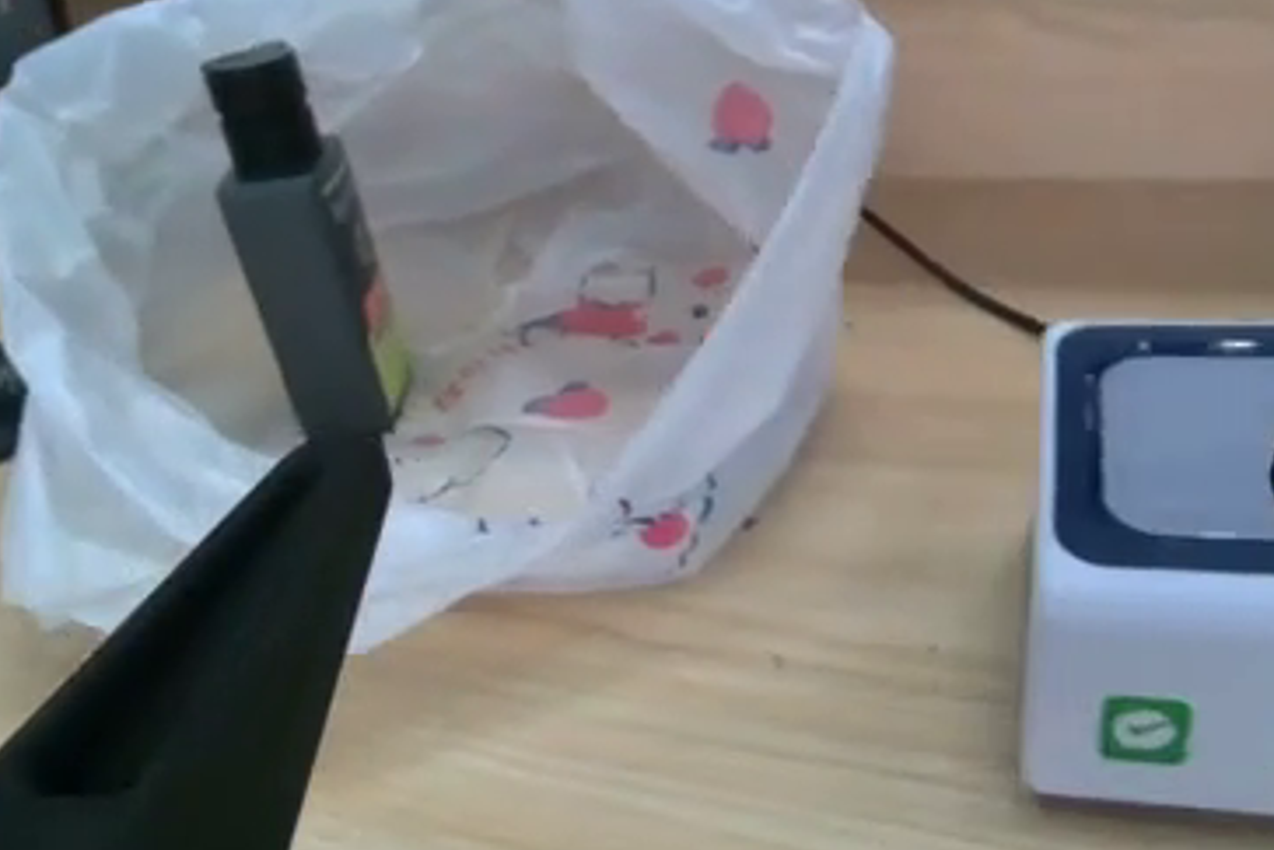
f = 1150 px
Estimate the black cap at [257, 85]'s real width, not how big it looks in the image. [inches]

Around 1.1 in

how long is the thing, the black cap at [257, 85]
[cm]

Around 4.2 cm

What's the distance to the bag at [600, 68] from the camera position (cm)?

Around 43.8 cm

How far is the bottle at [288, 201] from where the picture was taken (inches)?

Around 15.2 in

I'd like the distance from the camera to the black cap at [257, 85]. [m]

Around 0.381 m

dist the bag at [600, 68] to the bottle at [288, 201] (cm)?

Around 12.9 cm

